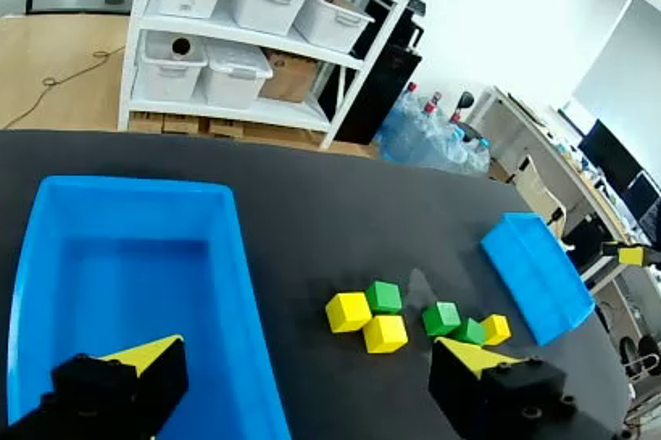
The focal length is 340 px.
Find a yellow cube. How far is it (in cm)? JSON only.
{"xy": [347, 311], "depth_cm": 31.2}
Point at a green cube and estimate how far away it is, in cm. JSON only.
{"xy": [440, 316], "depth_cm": 35.1}
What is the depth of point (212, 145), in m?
0.43
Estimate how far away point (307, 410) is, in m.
0.26
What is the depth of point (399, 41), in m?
1.60
